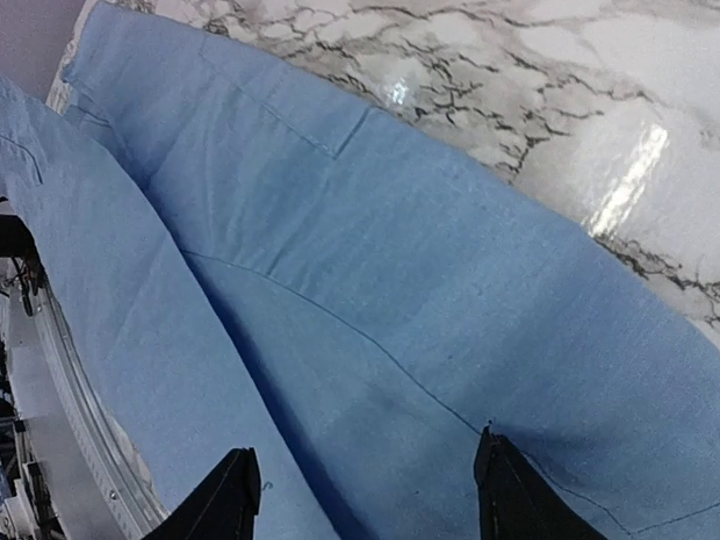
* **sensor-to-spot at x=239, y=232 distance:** 15.5 cm
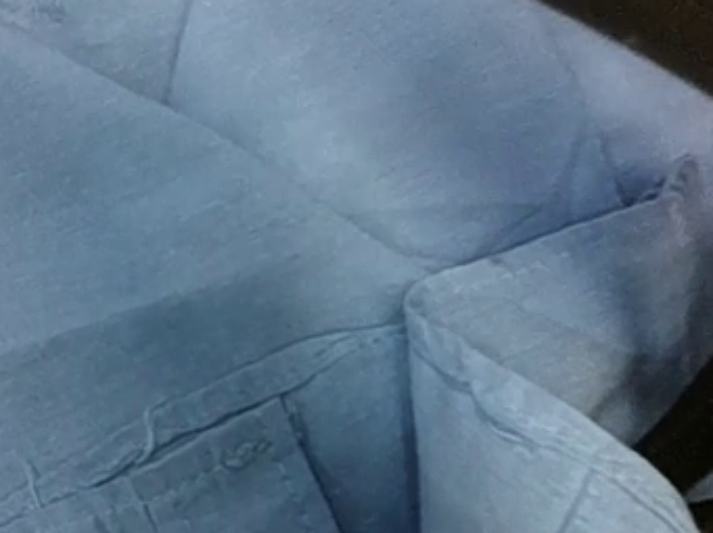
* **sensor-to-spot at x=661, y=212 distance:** 12.6 cm
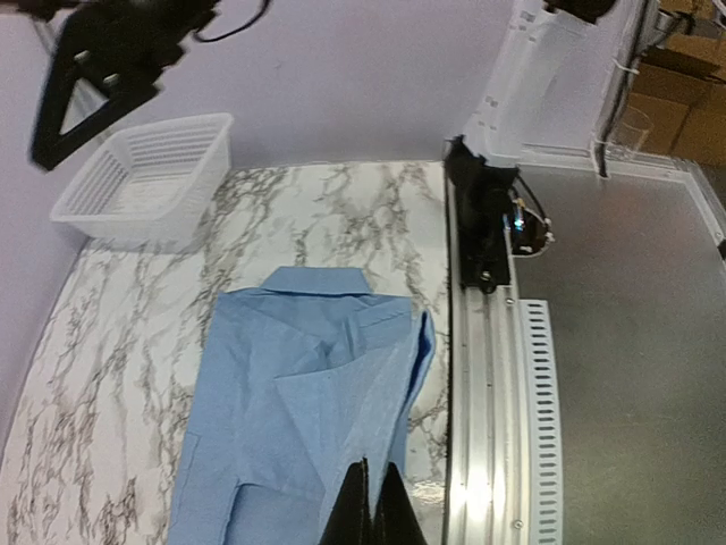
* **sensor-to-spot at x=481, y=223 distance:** 45.1 cm
